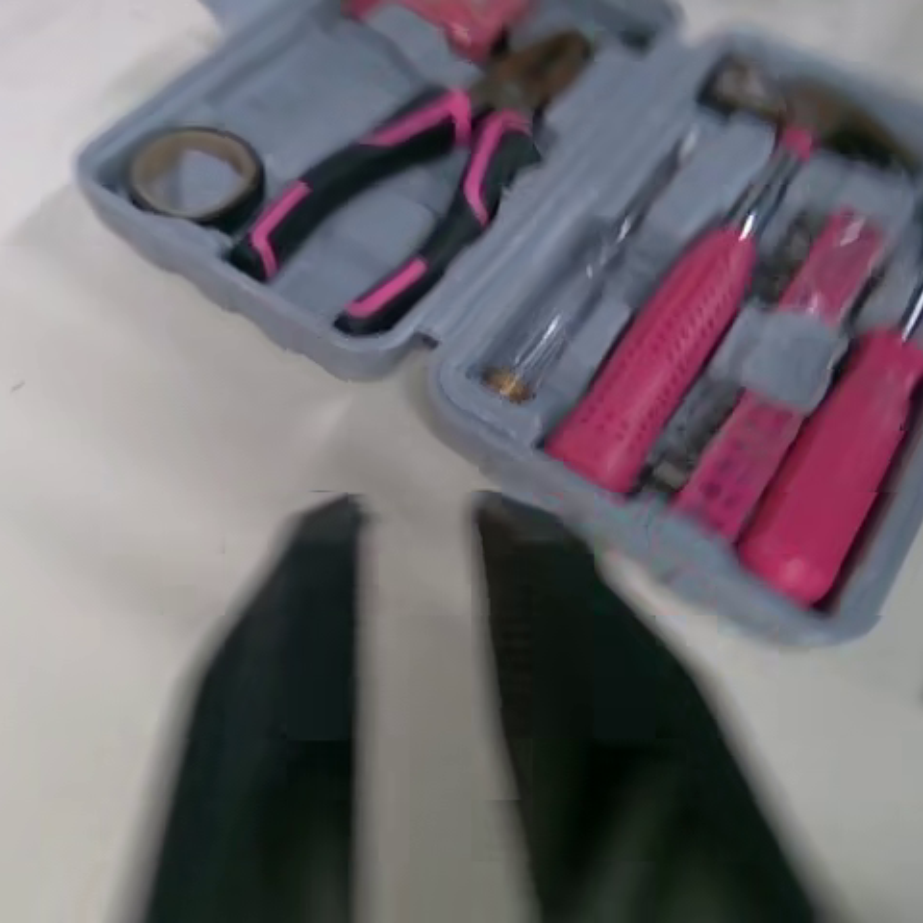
The real-world distance between the tape roll at column 162, row 158 and the tool case at column 299, row 77 is approximately 59 mm.
The breadth of the tape roll at column 162, row 158 is about 42 mm.
The breadth of the perforated pink handle at column 606, row 437 is about 22 mm.
